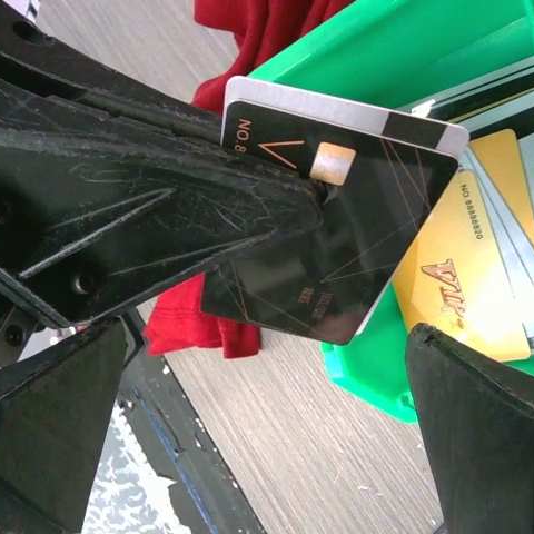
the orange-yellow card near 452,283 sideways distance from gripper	right: 8.5 centimetres
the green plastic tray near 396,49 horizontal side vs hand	right
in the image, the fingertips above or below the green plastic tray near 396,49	below
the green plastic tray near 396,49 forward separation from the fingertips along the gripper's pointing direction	11.6 centimetres
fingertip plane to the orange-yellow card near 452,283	5.6 centimetres
